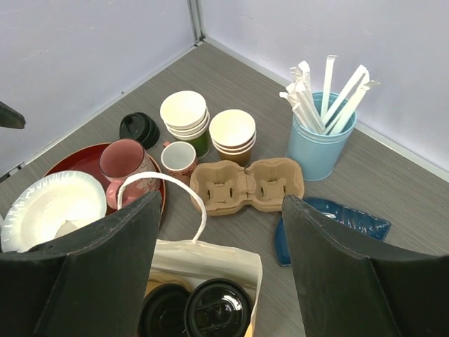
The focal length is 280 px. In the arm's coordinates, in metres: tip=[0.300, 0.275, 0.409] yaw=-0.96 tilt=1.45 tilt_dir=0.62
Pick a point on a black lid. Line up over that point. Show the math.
Black lid: at (219, 305)
Going straight down, the gripper lands at: (237, 286)
Error right in the image: about -0.023 m
Error up in the image: about -0.023 m
Image right, in the arm's axes = (cos(yaw), sin(yaw)) = (cos(-0.96), sin(-0.96)) = (0.574, -0.819)
Image up, in the arm's axes = (-sin(yaw), cos(yaw)) = (0.819, 0.574)
Move = error right * image right + error up * image up = -0.023 * (0.574, -0.819) + (-0.023) * (0.819, 0.574) = (-0.032, 0.006) m
Target = tip + move = (0.300, 0.275) + (-0.032, 0.006) = (0.268, 0.281) m
Distance to move = sqrt((-0.032)^2 + 0.006^2) = 0.033 m
Lined up already (within 0.02 m)? 0.033 >= 0.02, so no
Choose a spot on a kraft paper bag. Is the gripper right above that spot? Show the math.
Kraft paper bag: at (198, 261)
Going straight down, the gripper lands at: (237, 286)
Error right in the image: about -0.046 m
Error up in the image: about 0.022 m
Image right, in the arm's axes = (cos(yaw), sin(yaw)) = (cos(-0.96), sin(-0.96)) = (0.574, -0.819)
Image up, in the arm's axes = (-sin(yaw), cos(yaw)) = (0.819, 0.574)
Move = error right * image right + error up * image up = -0.046 * (0.574, -0.819) + 0.022 * (0.819, 0.574) = (-0.008, 0.050) m
Target = tip + move = (0.300, 0.275) + (-0.008, 0.050) = (0.292, 0.325) m
Distance to move = sqrt((-0.008)^2 + 0.050^2) = 0.051 m
Lined up (within 0.02 m)? 0.051 >= 0.02, so no
